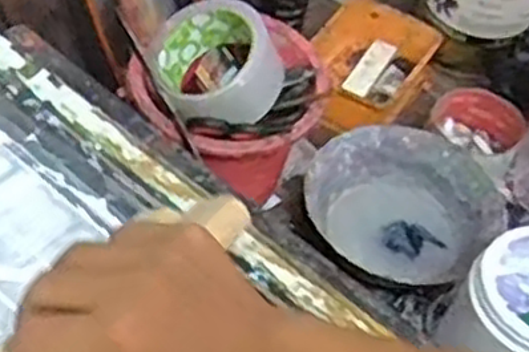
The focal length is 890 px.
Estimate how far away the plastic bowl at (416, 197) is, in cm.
74.2
